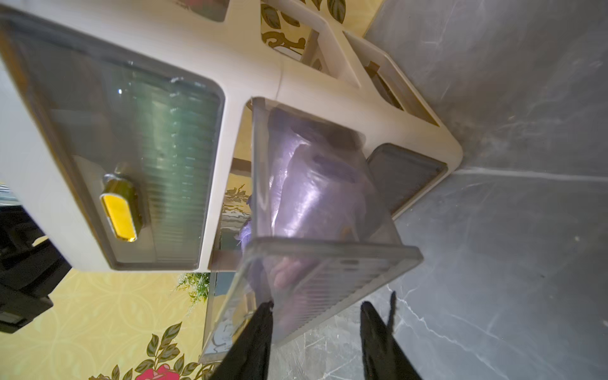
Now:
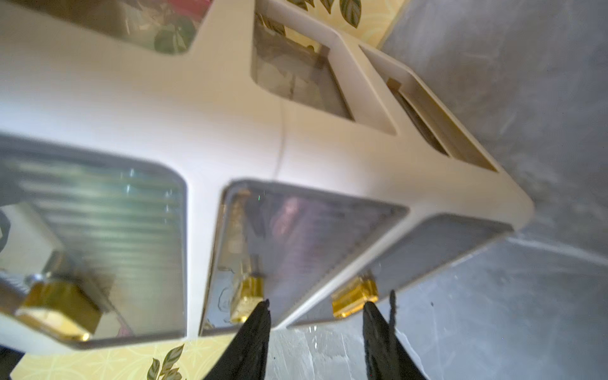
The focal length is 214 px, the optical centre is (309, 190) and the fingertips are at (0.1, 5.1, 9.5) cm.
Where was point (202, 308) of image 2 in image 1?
[215, 232]
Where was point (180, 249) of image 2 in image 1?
[211, 154]
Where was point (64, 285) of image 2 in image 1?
[127, 185]
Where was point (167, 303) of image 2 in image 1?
[189, 225]
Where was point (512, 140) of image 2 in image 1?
[448, 102]
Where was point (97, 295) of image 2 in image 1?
[143, 203]
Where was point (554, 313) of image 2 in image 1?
[469, 214]
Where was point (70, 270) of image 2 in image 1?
[132, 175]
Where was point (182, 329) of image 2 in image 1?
[196, 260]
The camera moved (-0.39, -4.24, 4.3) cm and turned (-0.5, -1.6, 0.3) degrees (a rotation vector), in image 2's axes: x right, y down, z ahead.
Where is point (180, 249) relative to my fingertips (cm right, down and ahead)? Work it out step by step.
In image 1: (211, 154)
Lens distortion: small
Without the rotation = (211, 154) rotated by (0.5, 1.6, -0.3) degrees = (218, 153)
Disparity in y = 153 - 249 = -96 px
Pixels from centre = 153 - 190 = -37 px
Depth = (focal length · move down - pixels from centre · move ahead) / disparity = (214 · (-4.24) - (-37) · 4.3) / (-96) = (-907.36 - (-159.1)) / (-96) = -748.26 / (-96) = 7.8 cm
Right of the camera = (x - centre x) · depth / focal length = (180 - 309) · 7.8 / 214 = -4.7 cm
Down from the camera = (y - centre y) · depth / focal length = (249 - 190) · 7.8 / 214 = 2.2 cm
From the fingertips = (right, down, depth) - fingertips = (-4.7, 2.2, 7.8) - (0.1, 5.1, 9.5) = (-4.8, -2.9, -1.7) cm
Would the fingertips close on that exact spot? no
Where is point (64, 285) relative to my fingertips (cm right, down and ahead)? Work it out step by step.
In image 1: (127, 185)
Lens distortion: small
Without the rotation = (127, 185) rotated by (0.5, 1.6, -0.3) degrees = (137, 184)
Disparity in y = 184 - 285 = -101 px
Pixels from centre = 184 - 190 = -6 px
Depth = (focal length · move down - pixels from centre · move ahead) / disparity = (214 · (-4.24) - (-6) · 4.3) / (-101) = (-907.36 - (-25.8)) / (-101) = -881.56 / (-101) = 8.7 cm
Right of the camera ≈ -10.1 cm
Down from the camera ≈ 3.6 cm
From the fingertips = (right, down, depth) - fingertips = (-10.1, 3.6, 8.7) - (0.1, 5.1, 9.5) = (-10.2, -1.5, -0.8) cm
Would the fingertips close on that exact spot? no
